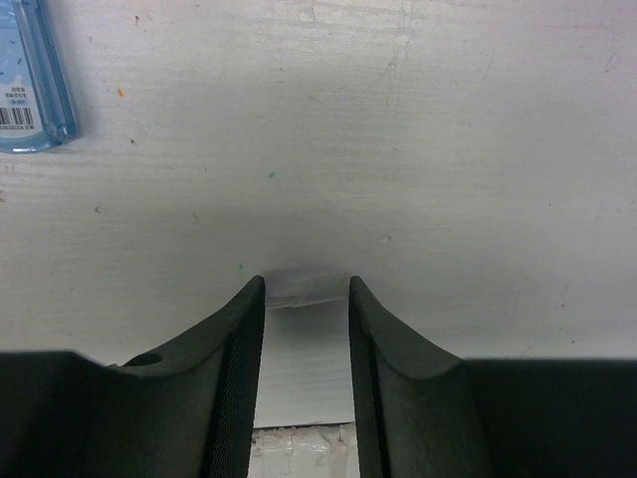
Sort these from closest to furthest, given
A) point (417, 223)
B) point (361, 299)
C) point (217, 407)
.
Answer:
point (217, 407) → point (361, 299) → point (417, 223)

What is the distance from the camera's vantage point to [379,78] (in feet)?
0.412

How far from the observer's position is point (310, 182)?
0.137 meters

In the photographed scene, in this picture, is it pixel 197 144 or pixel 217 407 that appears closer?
pixel 217 407

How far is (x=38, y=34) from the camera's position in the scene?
105 mm

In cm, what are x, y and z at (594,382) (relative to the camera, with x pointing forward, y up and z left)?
(3.7, -1.3, -2.6)

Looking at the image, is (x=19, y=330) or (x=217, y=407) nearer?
(x=217, y=407)

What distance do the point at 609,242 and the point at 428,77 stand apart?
0.105 m

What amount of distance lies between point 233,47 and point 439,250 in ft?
0.337

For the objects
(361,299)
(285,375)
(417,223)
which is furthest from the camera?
(285,375)

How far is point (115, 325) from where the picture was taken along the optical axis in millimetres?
153

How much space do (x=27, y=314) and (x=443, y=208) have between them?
0.540 ft

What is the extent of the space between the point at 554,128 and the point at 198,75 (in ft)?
0.405

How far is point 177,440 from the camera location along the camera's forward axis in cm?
6.0

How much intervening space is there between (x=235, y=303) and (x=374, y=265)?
5.9cm

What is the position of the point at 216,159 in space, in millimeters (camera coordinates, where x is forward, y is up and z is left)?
(131, 28, 37)

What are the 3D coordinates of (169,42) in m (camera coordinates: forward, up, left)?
(0.116, 0.060, 0.047)

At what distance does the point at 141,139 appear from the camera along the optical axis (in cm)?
12.7

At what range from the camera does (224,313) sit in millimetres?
111

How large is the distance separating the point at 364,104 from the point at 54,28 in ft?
0.312

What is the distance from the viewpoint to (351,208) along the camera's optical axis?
14.3 cm

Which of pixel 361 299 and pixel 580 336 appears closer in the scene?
pixel 361 299

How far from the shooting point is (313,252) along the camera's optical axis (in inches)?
5.84
